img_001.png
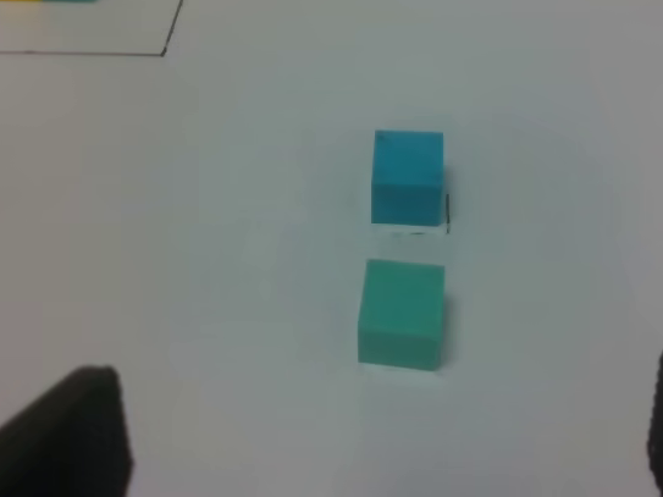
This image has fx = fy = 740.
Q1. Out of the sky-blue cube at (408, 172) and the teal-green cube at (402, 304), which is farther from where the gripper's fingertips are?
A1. the sky-blue cube

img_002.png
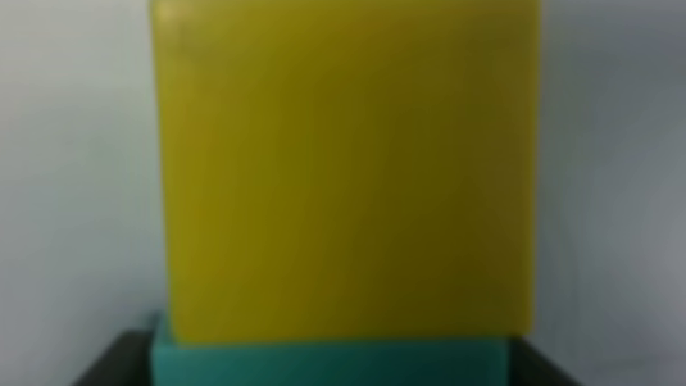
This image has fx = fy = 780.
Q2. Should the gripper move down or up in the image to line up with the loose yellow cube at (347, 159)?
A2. up

